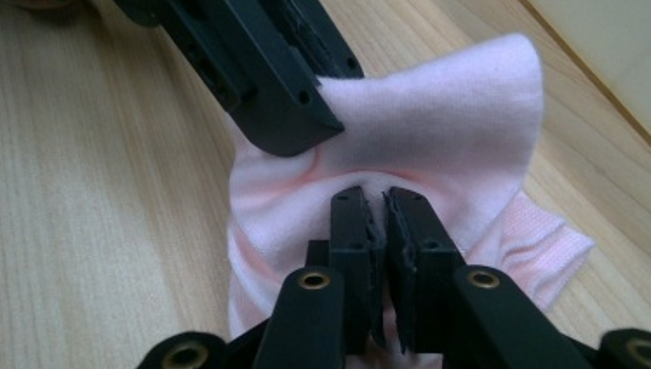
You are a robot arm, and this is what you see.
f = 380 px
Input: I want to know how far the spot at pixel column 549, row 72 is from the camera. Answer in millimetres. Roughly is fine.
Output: 159
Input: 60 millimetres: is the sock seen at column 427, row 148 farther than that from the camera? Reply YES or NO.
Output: YES
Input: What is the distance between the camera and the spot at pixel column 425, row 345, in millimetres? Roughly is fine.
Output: 69
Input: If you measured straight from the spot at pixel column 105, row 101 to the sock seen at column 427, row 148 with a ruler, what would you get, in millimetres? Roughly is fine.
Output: 119
